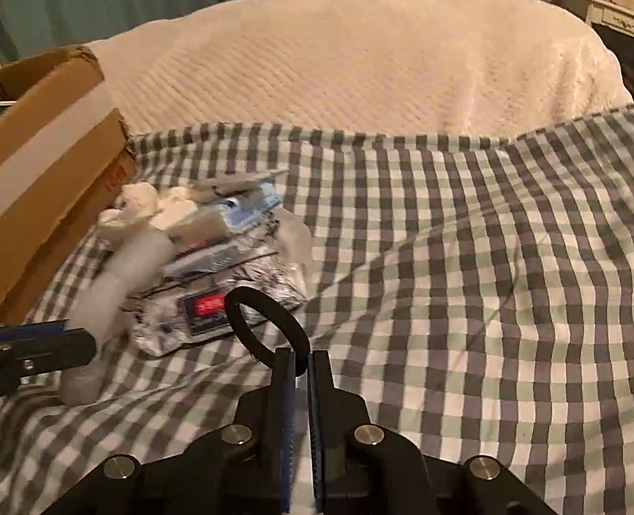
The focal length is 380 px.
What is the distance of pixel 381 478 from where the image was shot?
0.07 m

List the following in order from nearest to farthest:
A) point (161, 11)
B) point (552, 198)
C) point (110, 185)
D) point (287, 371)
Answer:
point (287, 371)
point (552, 198)
point (110, 185)
point (161, 11)

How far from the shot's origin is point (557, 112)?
1.030 ft

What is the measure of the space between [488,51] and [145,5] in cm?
161.8

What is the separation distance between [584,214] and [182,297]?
255 mm

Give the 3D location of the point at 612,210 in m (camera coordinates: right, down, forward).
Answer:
(0.188, -0.030, 0.183)

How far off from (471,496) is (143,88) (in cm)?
49.9

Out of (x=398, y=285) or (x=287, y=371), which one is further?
(x=398, y=285)

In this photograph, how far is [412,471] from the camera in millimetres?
64

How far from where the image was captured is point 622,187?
7.35 inches

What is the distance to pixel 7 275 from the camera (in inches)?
8.36

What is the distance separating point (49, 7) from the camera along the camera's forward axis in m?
0.80

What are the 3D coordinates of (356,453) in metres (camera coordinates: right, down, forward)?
(0.009, 0.043, 0.074)

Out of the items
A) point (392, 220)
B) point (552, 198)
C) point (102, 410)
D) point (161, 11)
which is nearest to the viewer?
point (102, 410)

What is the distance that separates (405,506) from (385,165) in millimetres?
267

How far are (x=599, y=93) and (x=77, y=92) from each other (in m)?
0.54

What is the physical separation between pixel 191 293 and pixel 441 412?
0.15 m

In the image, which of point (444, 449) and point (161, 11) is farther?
point (161, 11)

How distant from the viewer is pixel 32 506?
0.363 feet

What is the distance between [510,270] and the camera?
18.8 centimetres

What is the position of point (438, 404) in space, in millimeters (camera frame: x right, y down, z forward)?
(55, 65, 153)

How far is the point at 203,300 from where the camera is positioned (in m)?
0.22

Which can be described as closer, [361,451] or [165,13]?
[361,451]
